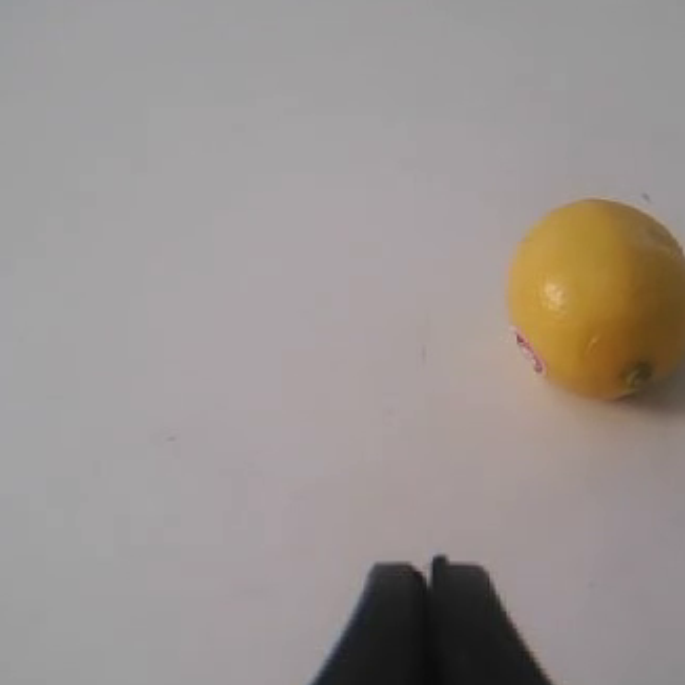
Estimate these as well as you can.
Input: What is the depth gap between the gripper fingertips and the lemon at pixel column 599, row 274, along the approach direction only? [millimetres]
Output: 179
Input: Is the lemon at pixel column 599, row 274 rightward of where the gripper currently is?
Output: Yes.
